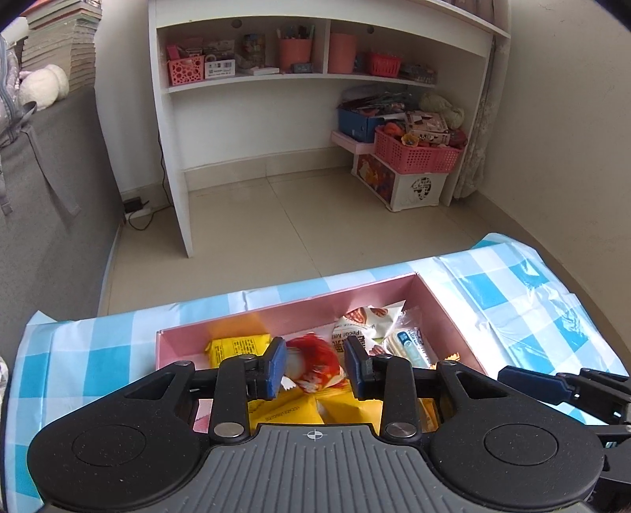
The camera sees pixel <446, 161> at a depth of 922 millimeters.
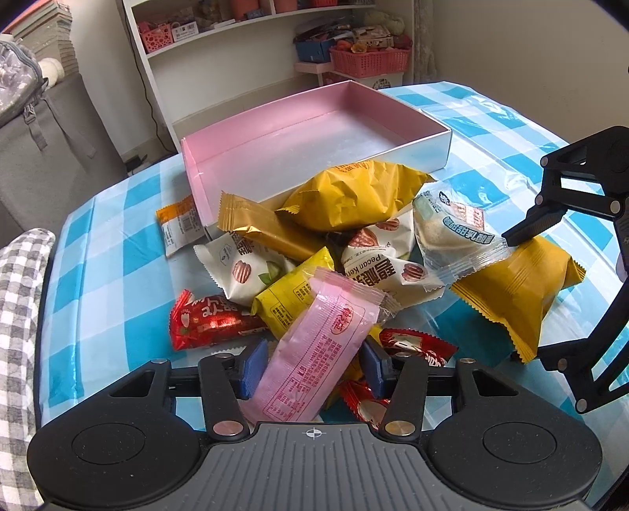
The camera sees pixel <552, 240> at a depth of 214 millimeters.
